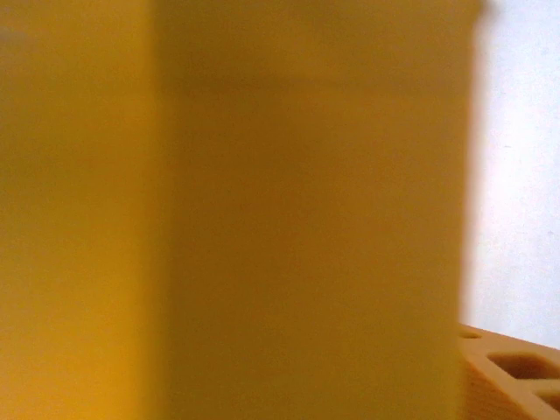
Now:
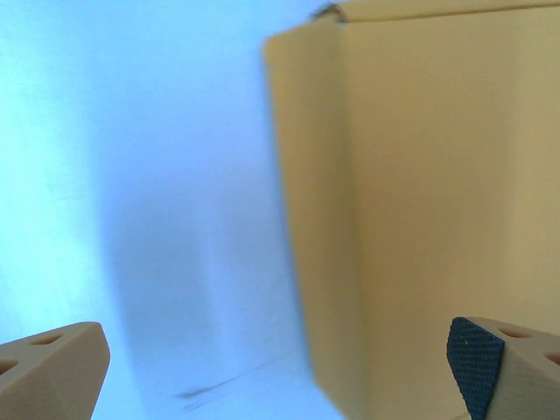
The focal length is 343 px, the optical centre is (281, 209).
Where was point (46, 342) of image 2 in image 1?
on the gripper
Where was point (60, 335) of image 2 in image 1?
on the gripper
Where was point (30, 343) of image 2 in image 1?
on the gripper
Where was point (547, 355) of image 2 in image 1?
on the gripper
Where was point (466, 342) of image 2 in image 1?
on the gripper
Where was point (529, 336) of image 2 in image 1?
on the gripper
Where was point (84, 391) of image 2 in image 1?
on the gripper
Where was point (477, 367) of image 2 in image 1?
on the gripper
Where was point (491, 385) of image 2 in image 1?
on the gripper
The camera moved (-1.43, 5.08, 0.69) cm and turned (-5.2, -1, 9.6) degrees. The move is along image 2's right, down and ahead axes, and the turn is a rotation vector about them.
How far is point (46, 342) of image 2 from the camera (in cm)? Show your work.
In image 1: it moves with the camera, so can't triangulate
Depth ≈ 8.0 cm
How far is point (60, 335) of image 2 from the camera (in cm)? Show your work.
In image 1: it moves with the camera, so can't triangulate
Depth ≈ 8.2 cm
